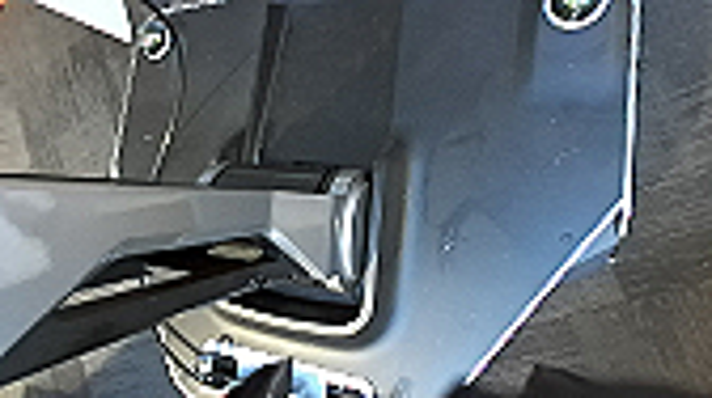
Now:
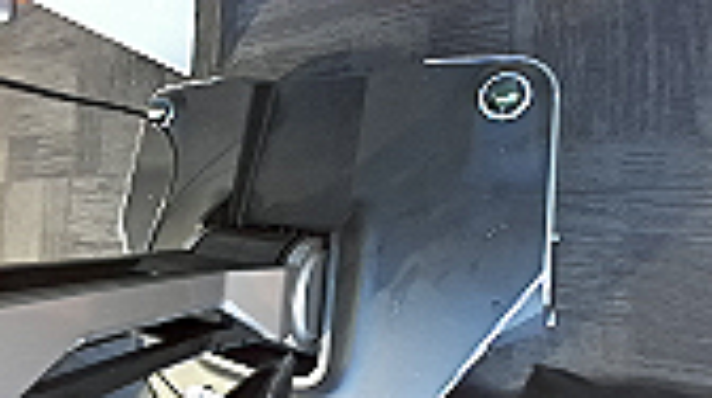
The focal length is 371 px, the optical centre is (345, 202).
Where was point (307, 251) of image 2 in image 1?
[348, 182]
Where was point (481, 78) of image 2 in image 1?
out of view
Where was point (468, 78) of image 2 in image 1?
out of view
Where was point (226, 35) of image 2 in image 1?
hidden
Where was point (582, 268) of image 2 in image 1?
hidden
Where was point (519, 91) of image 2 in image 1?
out of view
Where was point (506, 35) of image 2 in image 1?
out of view
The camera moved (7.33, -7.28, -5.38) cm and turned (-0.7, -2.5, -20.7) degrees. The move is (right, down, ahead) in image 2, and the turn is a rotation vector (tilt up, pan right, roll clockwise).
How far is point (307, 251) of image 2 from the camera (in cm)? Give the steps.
Same point in image 1: (348, 182)
Lens distortion: small
Without the rotation = (348, 182) rotated by (0.7, 2.5, 20.7) degrees = (372, 183)
Parallax in y = 183 − 251 = -68 px
Pixels from centre = 183 − 202 = -19 px
Depth = (focal length × move down − pixels from centre × move ahead) / parallax = (371 × (-7.28) − (-19) × (-5.38)) / (-68) = (-2700.88 − 102.22) / (-68) = -2803.1 / (-68) = 41.2 cm
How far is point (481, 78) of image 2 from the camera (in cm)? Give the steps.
Same point in image 1: out of view, so can't triangulate
Estimated depth ≈ 43.8 cm
